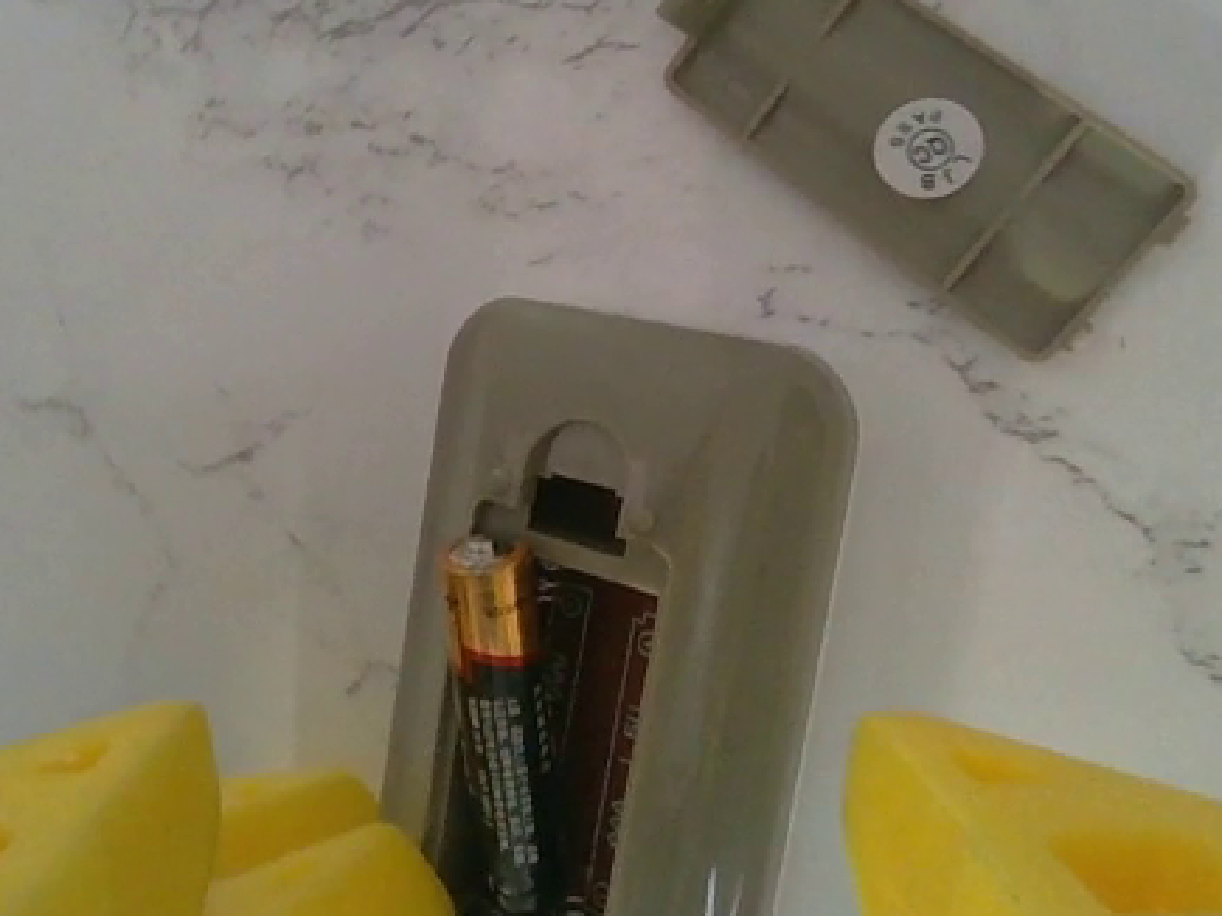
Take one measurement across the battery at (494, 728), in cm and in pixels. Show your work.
Real span ≈ 1.0 cm
Edge pixels: (457, 732), (547, 723)
Apparent span = √((547 − 457)² + (732 − 723)²) = 90 px
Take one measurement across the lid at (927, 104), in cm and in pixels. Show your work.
Real span ≈ 2.3 cm
Edge pixels: (844, 220), (973, 40)
Apparent span = √((973 − 844)² + (220 − 40)²) = 221 px
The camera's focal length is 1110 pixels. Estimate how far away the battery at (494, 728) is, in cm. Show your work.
Distance = focal length × real span / apparent span = 1110 × 1.0 / 90 = 12.3 cm
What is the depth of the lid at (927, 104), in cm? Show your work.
Distance = focal length × real span / apparent span = 1110 × 2.3 / 221 = 11.6 cm
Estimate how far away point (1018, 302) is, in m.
0.116
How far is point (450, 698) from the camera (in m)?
0.127
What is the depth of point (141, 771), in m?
0.078
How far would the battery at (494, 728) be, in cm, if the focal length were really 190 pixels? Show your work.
Distance = focal length × real span / apparent span = 190 × 1.0 / 90 = 2.1 cm
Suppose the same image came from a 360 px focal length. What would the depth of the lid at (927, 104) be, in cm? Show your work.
Distance = focal length × real span / apparent span = 360 × 2.3 / 221 = 3.7 cm
